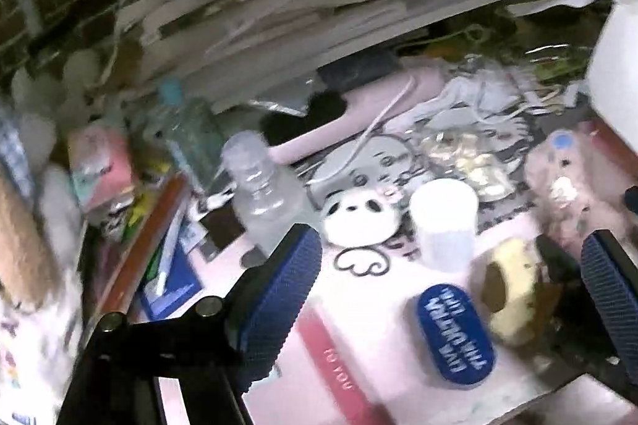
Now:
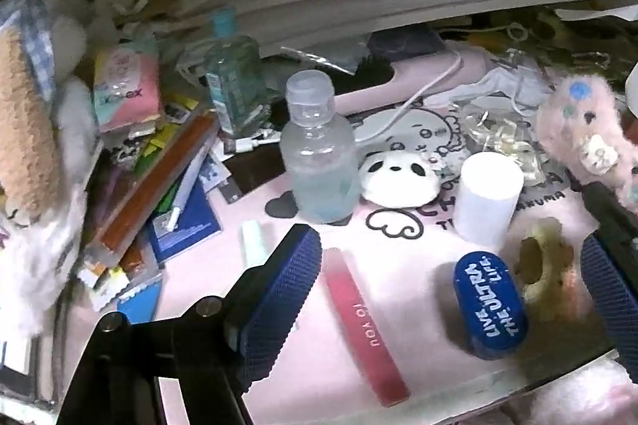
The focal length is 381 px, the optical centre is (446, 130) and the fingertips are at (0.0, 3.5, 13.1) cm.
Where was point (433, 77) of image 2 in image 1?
[389, 101]
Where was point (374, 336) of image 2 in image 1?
[346, 380]
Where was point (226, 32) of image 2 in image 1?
[176, 98]
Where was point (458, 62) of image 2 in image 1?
[412, 80]
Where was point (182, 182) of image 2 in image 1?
[164, 247]
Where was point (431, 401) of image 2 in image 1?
out of view
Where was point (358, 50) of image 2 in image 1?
[307, 89]
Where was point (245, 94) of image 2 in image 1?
[209, 151]
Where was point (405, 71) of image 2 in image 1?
[360, 100]
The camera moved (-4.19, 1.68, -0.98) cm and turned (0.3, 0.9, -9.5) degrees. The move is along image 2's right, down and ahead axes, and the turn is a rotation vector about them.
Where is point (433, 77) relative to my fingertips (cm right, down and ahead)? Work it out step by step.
Same point in image 1: (389, 101)
Lens distortion: small
Corrected for the turn = (389, 101) rotated by (-0.3, -0.9, 9.5) degrees = (388, 93)
Disparity in x = 388 − 433 = -45 px
Pixels from centre = 388 − 446 = -58 px
Depth = (focal length × move right − pixels from centre × move ahead) ÷ disparity = (381 × (-4.19) − (-58) × (-0.98)) ÷ (-45) = (-1596.39 − 56.84) ÷ (-45) = -1653.23 ÷ (-45) = 36.7 cm
Right of the camera = (x − centre x) × depth ÷ focal length = (433 − 446) × 36.7 ÷ 381 = -1.3 cm
Down from the camera = (y − centre y) × depth ÷ focal length = (77 − 130) × 36.7 ÷ 381 = -5.1 cm
Offset = (right, down, depth) − fingertips = (-1.3, -5.1, 36.7) − (0.0, 3.5, 13.1) = (-1.3, -8.6, 23.6) cm
Between the fingers? no
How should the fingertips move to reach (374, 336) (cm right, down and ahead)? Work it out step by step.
Same point in image 1: (346, 380)
Lens distortion: too large to triangulate
Estimated depth ≈ 18.0 cm
Right of the camera ≈ -3.9 cm
Down from the camera ≈ 11.1 cm
Offset = (right, down, depth) − fingertips = (-3.9, 11.1, 18.0) − (0.0, 3.5, 13.1) = (-3.9, 7.6, 4.9) cm
Between the fingers? no
